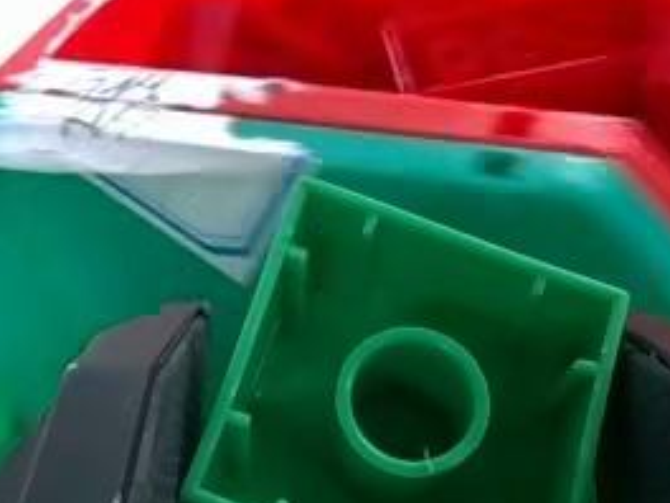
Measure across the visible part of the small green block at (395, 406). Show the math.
True size ≈ 3.2 cm
Edges: (237, 349), (590, 477)
Apparent size = √((590 − 237)² + (477 − 349)²) = 375 px
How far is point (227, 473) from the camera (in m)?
0.09
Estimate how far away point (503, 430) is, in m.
0.09
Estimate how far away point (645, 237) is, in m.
0.15
